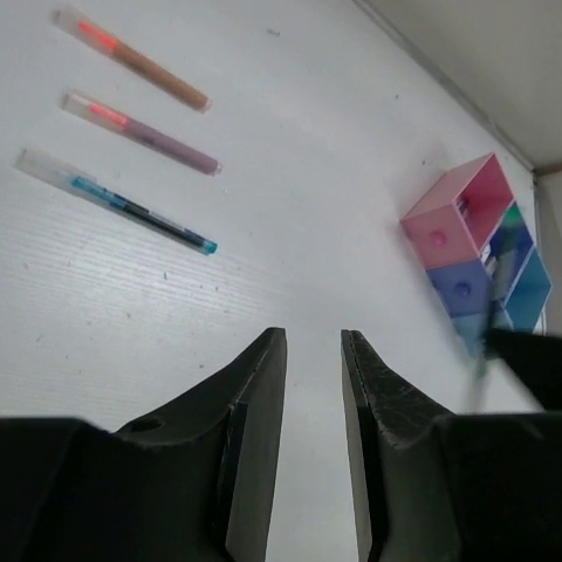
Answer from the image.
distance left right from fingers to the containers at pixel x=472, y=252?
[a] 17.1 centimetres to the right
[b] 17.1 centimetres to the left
[a] 17.1 centimetres to the right
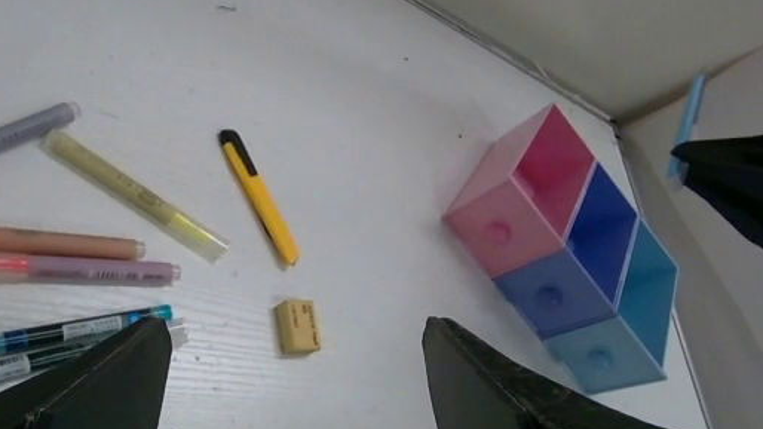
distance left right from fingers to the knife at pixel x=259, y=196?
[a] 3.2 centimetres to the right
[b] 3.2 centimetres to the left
[b] 3.2 centimetres to the left
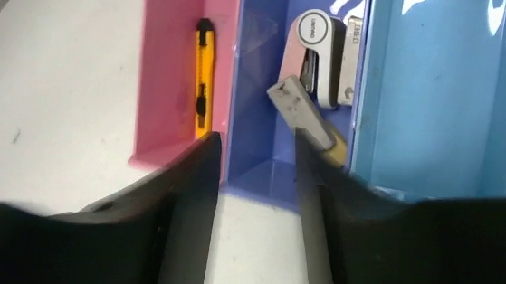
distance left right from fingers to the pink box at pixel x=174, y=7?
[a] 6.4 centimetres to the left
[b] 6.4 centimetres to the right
[a] 6.4 centimetres to the left
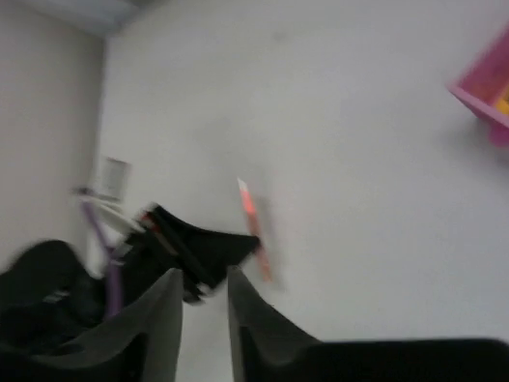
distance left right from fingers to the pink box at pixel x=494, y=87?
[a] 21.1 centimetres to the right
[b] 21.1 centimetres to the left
[a] 21.1 centimetres to the right
